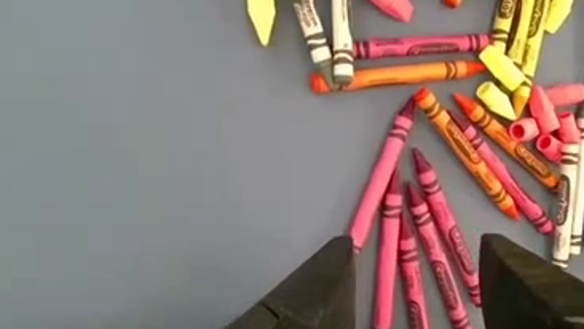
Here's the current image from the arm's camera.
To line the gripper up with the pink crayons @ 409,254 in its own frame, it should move 0.4 inches to the right and 2.7 inches down.
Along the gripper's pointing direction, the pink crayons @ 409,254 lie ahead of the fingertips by 5.2 inches.
